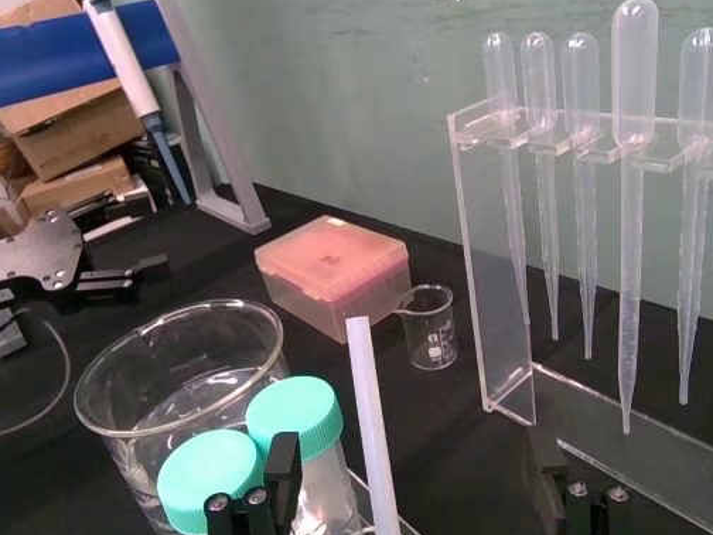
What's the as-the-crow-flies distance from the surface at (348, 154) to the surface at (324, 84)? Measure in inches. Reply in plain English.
The surface at (348, 154) and the surface at (324, 84) are 5.7 in apart.
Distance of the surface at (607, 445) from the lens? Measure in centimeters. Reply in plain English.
Measured from the camera, the surface at (607, 445) is 30.3 cm away.
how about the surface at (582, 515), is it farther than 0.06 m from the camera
yes
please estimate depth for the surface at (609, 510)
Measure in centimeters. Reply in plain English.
The surface at (609, 510) appears at a camera distance of 14.0 cm.
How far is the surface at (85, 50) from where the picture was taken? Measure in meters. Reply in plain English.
The z-distance from the camera to the surface at (85, 50) is 0.560 m.
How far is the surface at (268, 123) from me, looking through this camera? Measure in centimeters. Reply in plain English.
The camera is separated from the surface at (268, 123) by 131.7 cm.
